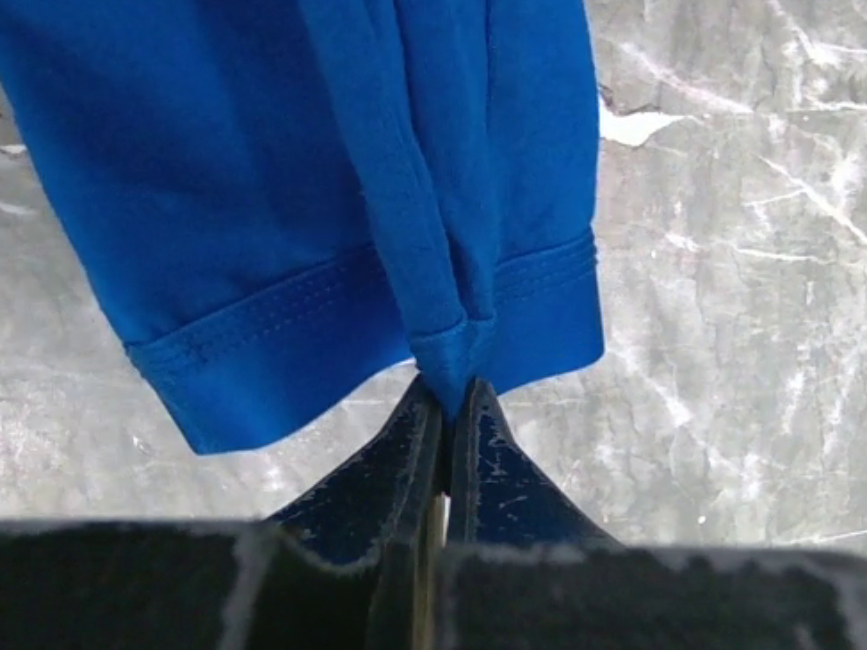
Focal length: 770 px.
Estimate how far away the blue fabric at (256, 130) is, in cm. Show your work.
Actual span ~ 10.8 cm
Endpoints: (37, 171), (592, 68)
Span in pixels = sqrt((592 - 37)**2 + (171 - 68)**2) = 564 px
Depth = focal length * actual span / span in pixels = 770 * 10.8 / 564 = 14.7 cm
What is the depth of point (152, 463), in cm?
18.5
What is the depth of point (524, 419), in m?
0.209
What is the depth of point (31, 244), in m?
0.160
